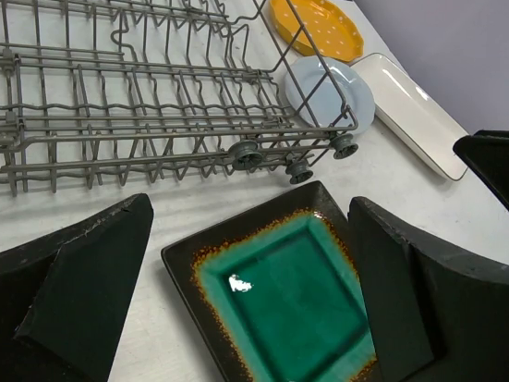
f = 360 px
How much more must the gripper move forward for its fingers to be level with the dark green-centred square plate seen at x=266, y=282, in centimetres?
About 5 centimetres along the axis.
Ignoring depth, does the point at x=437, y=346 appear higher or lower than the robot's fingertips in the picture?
In the picture, the point at x=437, y=346 appears lower than the robot's fingertips.
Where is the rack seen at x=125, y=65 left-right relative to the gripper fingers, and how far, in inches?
Estimate: 6 inches left.
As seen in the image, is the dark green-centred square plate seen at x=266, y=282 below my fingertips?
Yes.
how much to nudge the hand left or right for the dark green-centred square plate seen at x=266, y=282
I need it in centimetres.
Maybe 1 centimetre right.
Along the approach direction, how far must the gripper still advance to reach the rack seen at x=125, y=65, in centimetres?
That'd be 28 centimetres.
